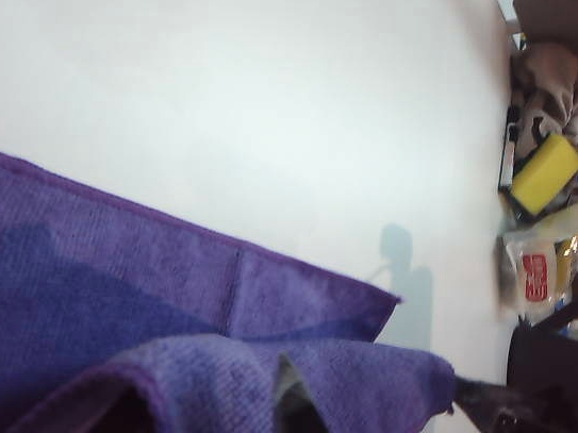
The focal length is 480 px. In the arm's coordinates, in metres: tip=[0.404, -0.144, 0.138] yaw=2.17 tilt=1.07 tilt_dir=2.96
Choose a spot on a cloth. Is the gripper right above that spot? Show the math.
Cloth: pixel (79, 275)
Where the gripper would land: (3, 325)
Offset right in the picture ≈ 0.024 m
Offset up in the picture ≈ 0.015 m
Picture right, in the arm's axes = (cos(yaw), sin(yaw)) = (cos(2.17), sin(2.17)) = (-0.564, 0.826)
Picture up, in the arm's axes = (-sin(yaw), cos(yaw)) = (-0.826, -0.564)
Move = offset right × picture right + offset up × picture up = 0.024 × (-0.564, 0.826) + 0.015 × (-0.826, -0.564) = (-0.026, 0.011) m
New position = tip + move = (0.404, -0.144) + (-0.026, 0.011) = (0.378, -0.133) m
Distance to move = √((-0.026)² + 0.011²) = 0.028 m
Lined up (within 0.02 m)? 0.028 ≥ 0.02, so no
